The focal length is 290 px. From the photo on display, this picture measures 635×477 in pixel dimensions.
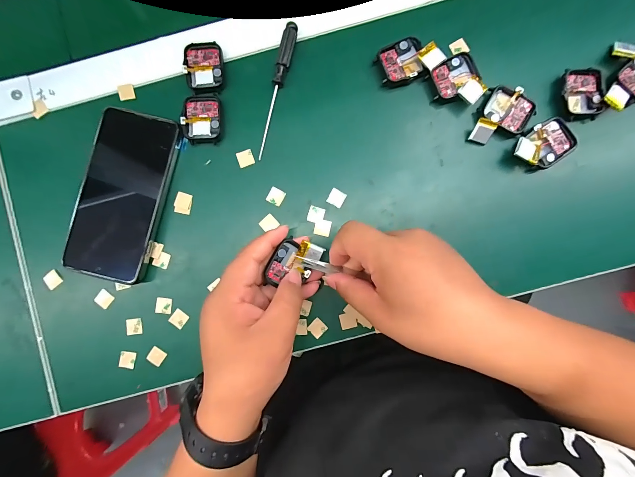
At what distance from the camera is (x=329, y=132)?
284 mm

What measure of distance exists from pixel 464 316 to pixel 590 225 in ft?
0.698

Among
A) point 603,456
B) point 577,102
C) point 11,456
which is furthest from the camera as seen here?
point 11,456

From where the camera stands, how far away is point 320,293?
11.04 inches

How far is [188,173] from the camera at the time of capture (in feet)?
0.930

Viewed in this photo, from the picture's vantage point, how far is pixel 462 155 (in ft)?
0.920

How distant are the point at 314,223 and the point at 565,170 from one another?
0.249m

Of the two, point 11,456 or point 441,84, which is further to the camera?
point 11,456

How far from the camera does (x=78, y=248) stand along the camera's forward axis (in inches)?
10.73

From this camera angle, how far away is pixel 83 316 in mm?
290

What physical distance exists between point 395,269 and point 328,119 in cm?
17.5

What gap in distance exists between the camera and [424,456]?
8.00 inches

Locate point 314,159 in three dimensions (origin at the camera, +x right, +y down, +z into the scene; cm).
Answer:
(-0.3, -7.8, 28.3)

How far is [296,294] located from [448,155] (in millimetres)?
200

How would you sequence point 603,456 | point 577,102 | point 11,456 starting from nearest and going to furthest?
point 603,456
point 577,102
point 11,456

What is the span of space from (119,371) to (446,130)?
404 millimetres

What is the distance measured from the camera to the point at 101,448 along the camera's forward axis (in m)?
0.993

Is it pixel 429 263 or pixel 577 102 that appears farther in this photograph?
pixel 577 102

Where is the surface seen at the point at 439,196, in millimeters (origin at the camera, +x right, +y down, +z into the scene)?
(119, -41, 280)

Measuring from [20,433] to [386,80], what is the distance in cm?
79.4

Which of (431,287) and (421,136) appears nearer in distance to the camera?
(431,287)

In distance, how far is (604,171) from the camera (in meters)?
0.274

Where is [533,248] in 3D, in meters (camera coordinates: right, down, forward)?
(0.212, 0.010, 0.280)
